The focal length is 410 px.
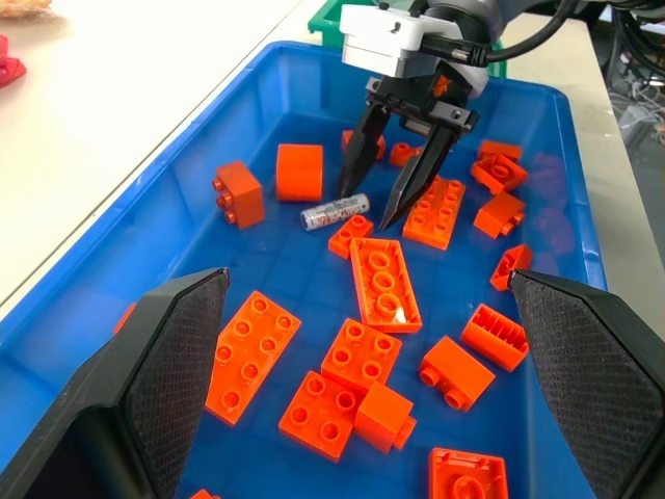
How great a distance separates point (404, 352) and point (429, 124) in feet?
0.451

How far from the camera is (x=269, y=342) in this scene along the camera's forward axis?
199mm

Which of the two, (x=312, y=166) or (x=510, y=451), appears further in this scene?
(x=312, y=166)

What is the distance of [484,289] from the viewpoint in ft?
0.776

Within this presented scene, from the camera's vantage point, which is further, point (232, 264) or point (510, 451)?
point (232, 264)

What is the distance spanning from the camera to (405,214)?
0.273 m

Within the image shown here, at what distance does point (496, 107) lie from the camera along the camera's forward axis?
0.303m

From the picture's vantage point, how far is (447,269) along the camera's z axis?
0.245m

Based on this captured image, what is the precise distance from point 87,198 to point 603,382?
0.311 metres

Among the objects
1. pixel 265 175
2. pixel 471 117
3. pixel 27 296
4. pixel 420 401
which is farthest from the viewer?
pixel 265 175

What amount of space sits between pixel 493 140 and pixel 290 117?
0.165 metres

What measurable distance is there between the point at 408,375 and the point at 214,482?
0.327 feet

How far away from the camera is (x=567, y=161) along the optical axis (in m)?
0.225

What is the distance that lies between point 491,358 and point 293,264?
0.392 ft

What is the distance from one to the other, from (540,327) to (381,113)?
213mm

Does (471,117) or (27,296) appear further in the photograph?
(471,117)

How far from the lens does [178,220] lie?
9.15 inches

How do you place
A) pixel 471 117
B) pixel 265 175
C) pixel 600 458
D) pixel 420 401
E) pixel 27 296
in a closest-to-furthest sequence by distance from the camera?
pixel 600 458 < pixel 27 296 < pixel 420 401 < pixel 471 117 < pixel 265 175

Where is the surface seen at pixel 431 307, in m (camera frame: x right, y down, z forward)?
(0.055, 0.030, 0.228)

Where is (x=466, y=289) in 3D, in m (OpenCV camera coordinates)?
(0.077, 0.021, 0.236)

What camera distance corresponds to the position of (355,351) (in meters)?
0.192

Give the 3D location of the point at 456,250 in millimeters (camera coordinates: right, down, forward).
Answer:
(77, -1, 255)

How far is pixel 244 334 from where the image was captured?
19.5 centimetres
